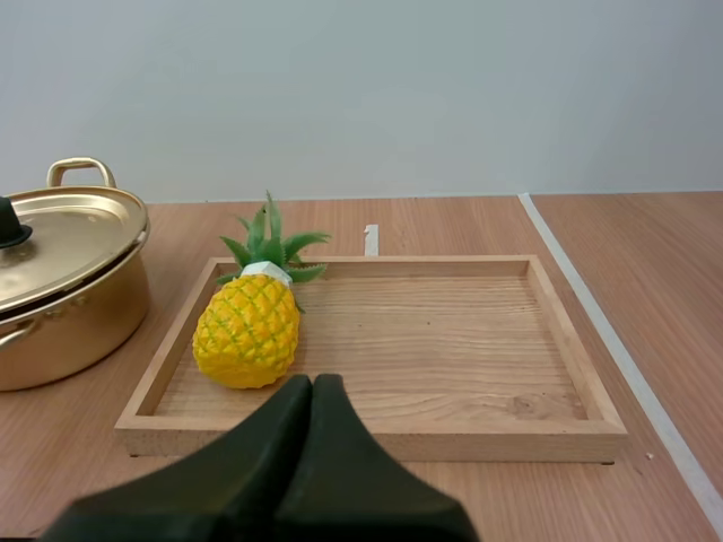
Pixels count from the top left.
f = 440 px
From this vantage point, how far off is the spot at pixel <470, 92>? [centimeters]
~41.7 centimeters

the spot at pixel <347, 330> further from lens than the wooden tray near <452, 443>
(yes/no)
yes

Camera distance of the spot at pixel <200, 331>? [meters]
~0.239 meters

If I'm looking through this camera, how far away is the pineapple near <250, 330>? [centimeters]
~23.2 centimeters

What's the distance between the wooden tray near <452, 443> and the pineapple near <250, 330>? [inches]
~4.7 inches

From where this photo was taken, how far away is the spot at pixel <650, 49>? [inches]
~15.4 inches

